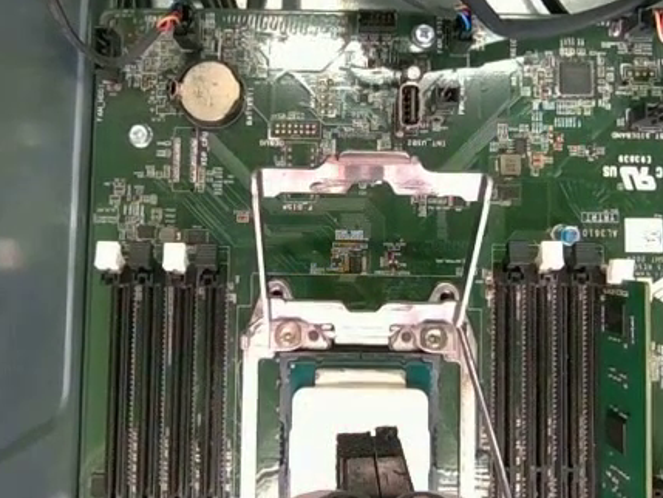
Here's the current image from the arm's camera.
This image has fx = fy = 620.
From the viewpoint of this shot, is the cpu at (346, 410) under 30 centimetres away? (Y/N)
Y
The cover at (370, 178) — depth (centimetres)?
20 centimetres
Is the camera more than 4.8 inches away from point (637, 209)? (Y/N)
Y
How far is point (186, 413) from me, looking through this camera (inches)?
8 inches
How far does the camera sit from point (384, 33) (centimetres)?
20 centimetres
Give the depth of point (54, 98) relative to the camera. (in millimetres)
182 millimetres
